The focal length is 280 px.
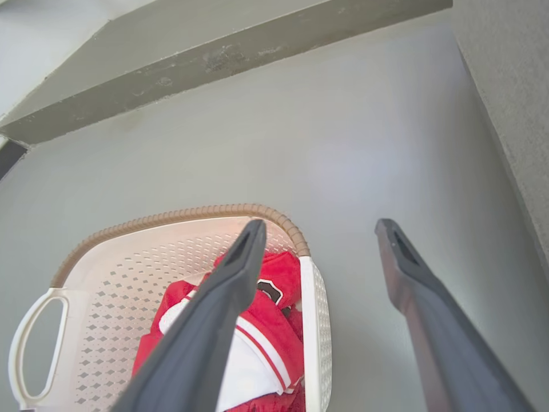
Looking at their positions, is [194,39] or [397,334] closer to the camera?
[397,334]

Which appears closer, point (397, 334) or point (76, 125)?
point (397, 334)

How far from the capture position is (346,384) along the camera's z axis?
0.28 meters

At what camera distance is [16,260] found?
22.91 inches

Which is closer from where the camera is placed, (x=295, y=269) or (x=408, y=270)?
(x=408, y=270)

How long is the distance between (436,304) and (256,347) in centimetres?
22.8

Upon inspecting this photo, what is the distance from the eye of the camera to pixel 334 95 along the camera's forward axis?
16.92 inches

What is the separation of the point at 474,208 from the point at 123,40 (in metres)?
0.72

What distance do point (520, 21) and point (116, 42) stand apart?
28.33 inches

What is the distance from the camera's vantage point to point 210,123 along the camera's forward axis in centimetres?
51.6

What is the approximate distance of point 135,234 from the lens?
12.21 inches

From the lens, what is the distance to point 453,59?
0.37m

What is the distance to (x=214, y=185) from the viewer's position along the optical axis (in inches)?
17.94

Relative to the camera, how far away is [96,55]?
2.080 feet

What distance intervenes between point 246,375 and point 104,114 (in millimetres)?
622

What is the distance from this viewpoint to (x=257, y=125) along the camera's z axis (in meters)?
0.47

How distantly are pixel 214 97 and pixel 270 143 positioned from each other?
17.8cm

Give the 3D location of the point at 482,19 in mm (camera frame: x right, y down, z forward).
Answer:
(168, -153, 202)

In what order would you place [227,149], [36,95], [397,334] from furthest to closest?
[36,95] → [227,149] → [397,334]

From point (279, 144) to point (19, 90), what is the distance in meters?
0.65

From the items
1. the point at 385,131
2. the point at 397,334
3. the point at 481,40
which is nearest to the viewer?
the point at 481,40

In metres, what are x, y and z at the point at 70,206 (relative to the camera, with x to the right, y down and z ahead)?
(-0.393, 0.001, 0.581)

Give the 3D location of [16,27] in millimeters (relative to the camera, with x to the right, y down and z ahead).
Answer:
(-532, -370, 604)
